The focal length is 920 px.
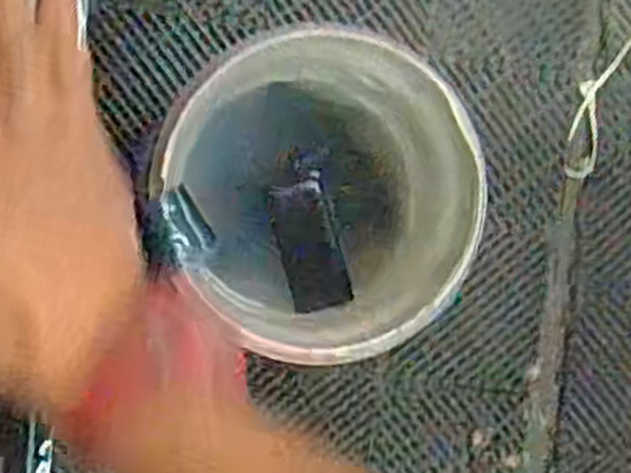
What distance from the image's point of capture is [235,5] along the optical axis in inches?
43.22

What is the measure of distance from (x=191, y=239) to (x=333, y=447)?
1.419 feet

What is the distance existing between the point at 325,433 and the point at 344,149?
360 millimetres

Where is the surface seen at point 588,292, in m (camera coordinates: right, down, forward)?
(0.345, 0.071, 1.172)

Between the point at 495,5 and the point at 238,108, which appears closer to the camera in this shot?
the point at 238,108

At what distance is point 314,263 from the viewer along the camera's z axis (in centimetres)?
101.5

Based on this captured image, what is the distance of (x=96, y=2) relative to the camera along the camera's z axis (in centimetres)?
104.5

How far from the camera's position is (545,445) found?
116.9 centimetres

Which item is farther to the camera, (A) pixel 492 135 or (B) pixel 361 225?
(A) pixel 492 135

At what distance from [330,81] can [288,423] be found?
0.415 m

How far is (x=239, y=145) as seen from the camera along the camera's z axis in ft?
3.380

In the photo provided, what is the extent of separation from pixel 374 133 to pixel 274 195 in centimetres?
13.2

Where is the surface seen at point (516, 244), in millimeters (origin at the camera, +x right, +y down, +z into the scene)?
(251, 10, 1157)

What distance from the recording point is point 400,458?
1142mm

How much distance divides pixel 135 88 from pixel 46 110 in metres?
0.715

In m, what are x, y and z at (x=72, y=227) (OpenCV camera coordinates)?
(-0.097, -0.004, 0.368)

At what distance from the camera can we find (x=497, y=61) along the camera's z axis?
1.133m

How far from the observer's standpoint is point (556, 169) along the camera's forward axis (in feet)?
3.809

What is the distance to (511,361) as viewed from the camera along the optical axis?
117.1 centimetres

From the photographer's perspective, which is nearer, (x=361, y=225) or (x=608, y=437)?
(x=361, y=225)

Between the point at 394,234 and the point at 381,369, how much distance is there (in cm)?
22.1
